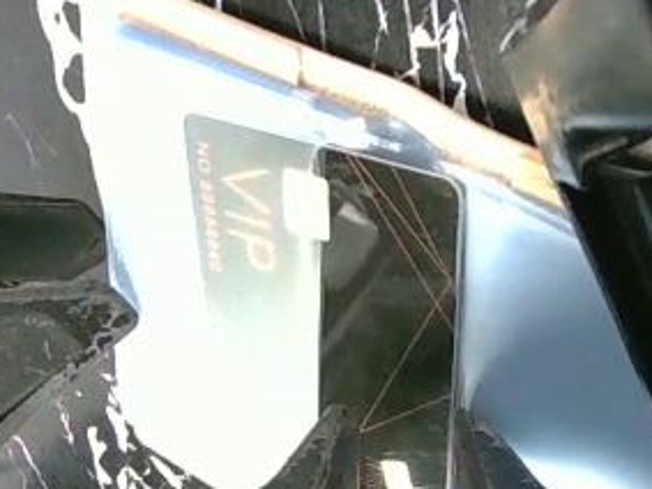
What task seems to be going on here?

Handling a card with a gripper.

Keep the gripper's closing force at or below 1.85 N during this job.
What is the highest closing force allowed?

1.85 N.

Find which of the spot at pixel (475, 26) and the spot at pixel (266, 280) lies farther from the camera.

the spot at pixel (266, 280)

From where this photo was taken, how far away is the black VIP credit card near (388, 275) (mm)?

roughly 147 mm

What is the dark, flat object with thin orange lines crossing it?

It is a card.

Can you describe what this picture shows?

Dark gripper parts surround a shiny pale blue and white item with a dark card in it, on a black surface with white streaks.

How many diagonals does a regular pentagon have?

A regular pentagon has five diagonals.

